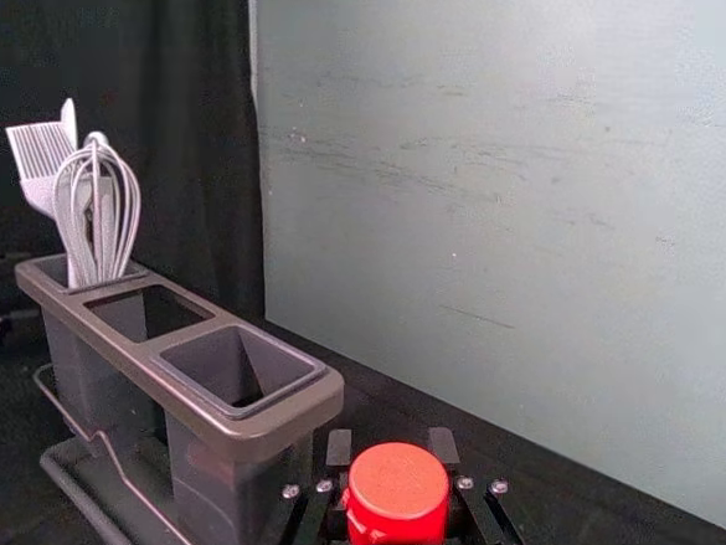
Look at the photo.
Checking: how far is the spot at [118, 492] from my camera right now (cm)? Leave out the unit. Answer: 34.0
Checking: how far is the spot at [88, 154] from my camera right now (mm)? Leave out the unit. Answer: 273
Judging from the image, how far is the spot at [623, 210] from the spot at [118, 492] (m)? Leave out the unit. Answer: 0.621
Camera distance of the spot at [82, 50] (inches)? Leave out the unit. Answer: 29.6
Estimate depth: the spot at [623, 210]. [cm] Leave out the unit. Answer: 62.1
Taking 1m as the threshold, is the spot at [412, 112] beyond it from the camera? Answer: no
